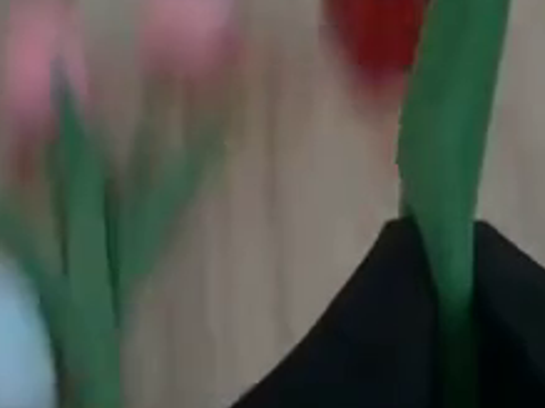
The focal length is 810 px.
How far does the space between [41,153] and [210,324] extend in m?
0.091

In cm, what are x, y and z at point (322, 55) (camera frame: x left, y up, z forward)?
(-2.1, 6.0, 32.5)

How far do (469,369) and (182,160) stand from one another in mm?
227

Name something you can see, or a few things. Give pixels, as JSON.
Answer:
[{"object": "thin green stem", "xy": [454, 140]}]

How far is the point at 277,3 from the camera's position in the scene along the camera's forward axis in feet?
1.108

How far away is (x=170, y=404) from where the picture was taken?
0.265m

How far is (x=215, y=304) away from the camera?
0.914 feet

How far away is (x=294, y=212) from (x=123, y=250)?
6.0cm

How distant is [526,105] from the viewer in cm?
31.4

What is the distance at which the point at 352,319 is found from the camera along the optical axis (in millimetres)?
76

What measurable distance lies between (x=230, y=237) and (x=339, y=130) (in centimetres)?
6.0

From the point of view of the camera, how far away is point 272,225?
292mm

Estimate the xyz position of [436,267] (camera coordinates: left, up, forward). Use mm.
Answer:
(-18, -7, 89)

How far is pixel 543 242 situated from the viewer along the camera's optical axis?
0.288 metres

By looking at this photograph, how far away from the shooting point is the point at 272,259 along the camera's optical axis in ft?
0.937
